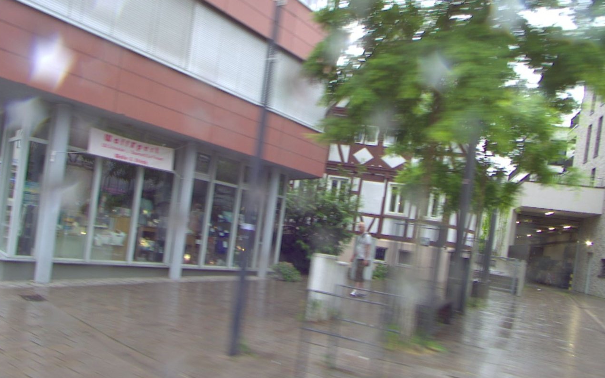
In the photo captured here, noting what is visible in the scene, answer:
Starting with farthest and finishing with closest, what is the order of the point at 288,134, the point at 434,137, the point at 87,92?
the point at 288,134 > the point at 87,92 > the point at 434,137

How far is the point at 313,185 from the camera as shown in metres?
17.6

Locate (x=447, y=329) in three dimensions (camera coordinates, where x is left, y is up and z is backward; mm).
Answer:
(-2789, -2605, -8908)

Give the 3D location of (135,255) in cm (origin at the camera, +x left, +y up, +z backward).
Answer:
(392, -150, -1073)

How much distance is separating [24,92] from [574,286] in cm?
3108

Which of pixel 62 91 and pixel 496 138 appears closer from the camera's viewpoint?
pixel 496 138

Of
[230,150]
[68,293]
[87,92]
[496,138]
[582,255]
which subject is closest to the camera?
[496,138]

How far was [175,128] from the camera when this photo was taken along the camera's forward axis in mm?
9925

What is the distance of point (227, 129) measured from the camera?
11.1m

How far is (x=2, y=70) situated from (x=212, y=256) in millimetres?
6695

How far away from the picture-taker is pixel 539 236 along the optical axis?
161 feet

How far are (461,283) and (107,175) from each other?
35.5 ft

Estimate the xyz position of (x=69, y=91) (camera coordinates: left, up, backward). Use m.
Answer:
(4.06, 1.62, -8.19)

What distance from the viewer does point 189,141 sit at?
10.9m

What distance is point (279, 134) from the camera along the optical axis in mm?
12513

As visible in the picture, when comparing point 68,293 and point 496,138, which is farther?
point 68,293

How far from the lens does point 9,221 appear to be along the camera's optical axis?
27.5ft

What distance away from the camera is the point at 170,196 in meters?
11.3

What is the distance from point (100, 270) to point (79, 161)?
6527 mm

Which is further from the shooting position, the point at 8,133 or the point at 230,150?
the point at 230,150

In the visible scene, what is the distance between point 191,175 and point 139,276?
250cm

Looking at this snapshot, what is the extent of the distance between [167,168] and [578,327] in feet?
35.3

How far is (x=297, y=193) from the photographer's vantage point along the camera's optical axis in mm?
18423
